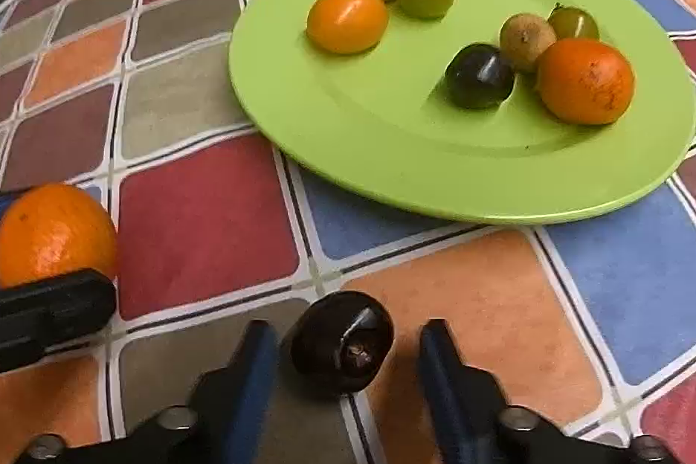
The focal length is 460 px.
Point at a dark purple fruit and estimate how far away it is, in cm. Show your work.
Position in the image: (337, 345)
Edge pixels: (307, 309), (374, 376)
Size in the image = √((374 - 307)² + (376 - 309)²) = 95 px
Physical size ≈ 2.5 cm
Distance = focal length × physical size / size in the image = 460 × 2.5 / 95 = 12.1 cm
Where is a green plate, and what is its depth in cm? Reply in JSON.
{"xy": [375, 123], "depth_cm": 17.1}
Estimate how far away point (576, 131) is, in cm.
16.5
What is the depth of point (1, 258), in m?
0.10
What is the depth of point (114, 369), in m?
0.13
